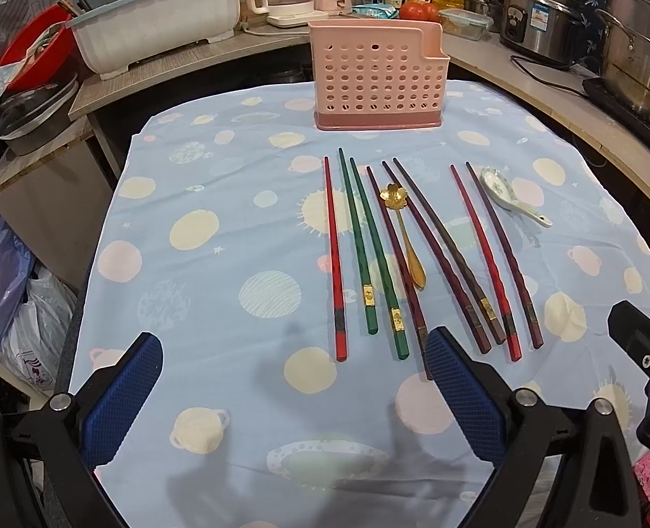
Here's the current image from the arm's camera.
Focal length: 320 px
How far into the scene is the gold spoon at (403, 227), counting from the camera (inches)? A rough figure will do.

12

What's the camera depth reading for the spot at (486, 220) (inches)? A rough figure will do.

12

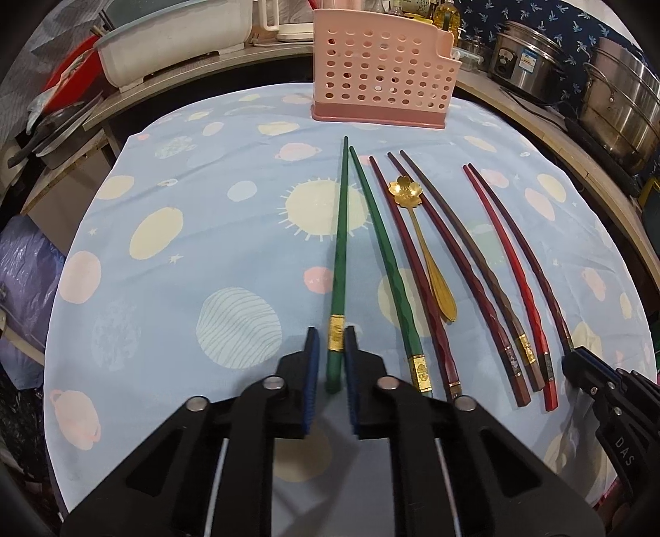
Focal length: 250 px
How far into the scene is the gold flower-shaped spoon at (417, 236), counting from the camera (inches)? A rough figure will do.

7

What's the camera depth reading for the pink perforated utensil holder at (384, 70) (inches)? A rough figure will do.

9

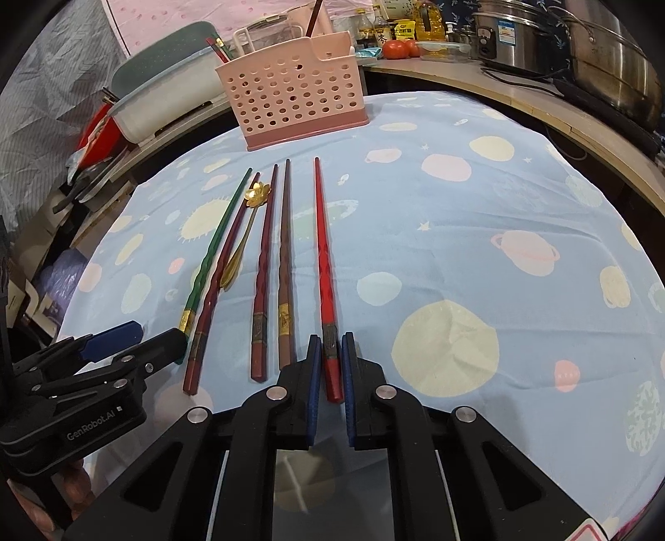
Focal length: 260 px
How far into the scene is the cloth at (457, 257), counting from the camera (inches)? A rough figure will do.

6

What's the camera depth reading for the spot at (197, 81) (inches)? A rough figure will do.

18

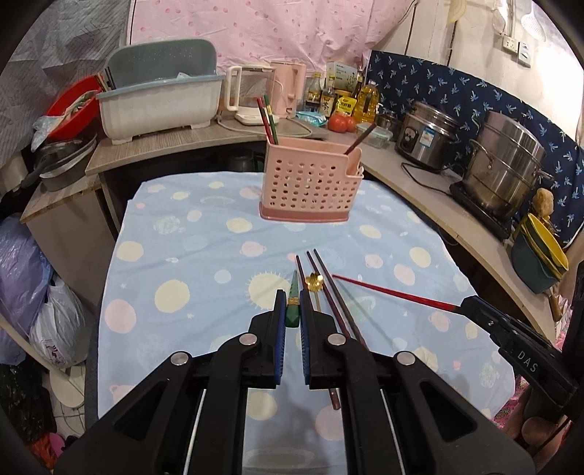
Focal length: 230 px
How far into the scene is the pink perforated utensil basket at (310, 182), counting from the camera (inches)? A rough figure will do.

15

What's the camera depth reading for the gold spoon at (315, 283) (inches)? A rough figure will do.

12

